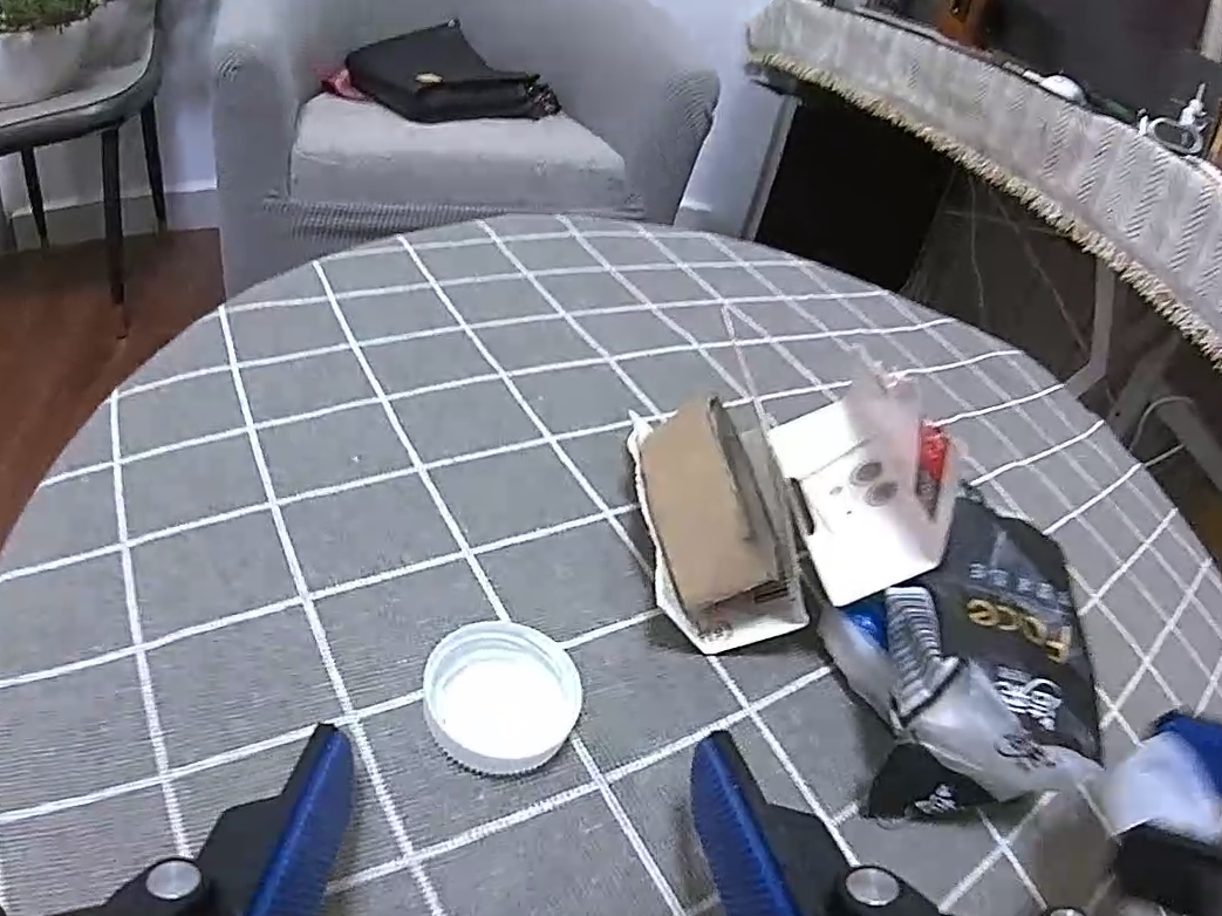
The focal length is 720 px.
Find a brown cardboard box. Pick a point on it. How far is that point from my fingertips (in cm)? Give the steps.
Where the fingertips would meet: at (518, 745), depth ≈ 13.1 cm
Brown cardboard box: at (711, 525), depth ≈ 15.8 cm
Forward = object depth − fingertip depth = 15.8 − 13.1 = 2.7 cm
Right of the fingertips ≈ 4.3 cm
Down from the fingertips ≈ -4.2 cm
Total distance = √(forward² + right² + down²) = √(2.7² + 4.3² + (-4.2)²) = 6.6 cm
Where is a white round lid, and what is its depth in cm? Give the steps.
Location: (503, 694)
Edge pixels: (423, 698), (581, 698)
Size in the image = 581 − 423 = 158 px
Real size ≈ 3.2 cm
Depth = focal length × real size ÷ size in the image = 720 × 3.2 ÷ 158 = 14.6 cm
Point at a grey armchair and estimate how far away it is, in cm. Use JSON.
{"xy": [314, 170], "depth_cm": 83.6}
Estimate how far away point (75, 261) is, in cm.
127.4
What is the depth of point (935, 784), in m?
0.132
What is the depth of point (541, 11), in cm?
104.7
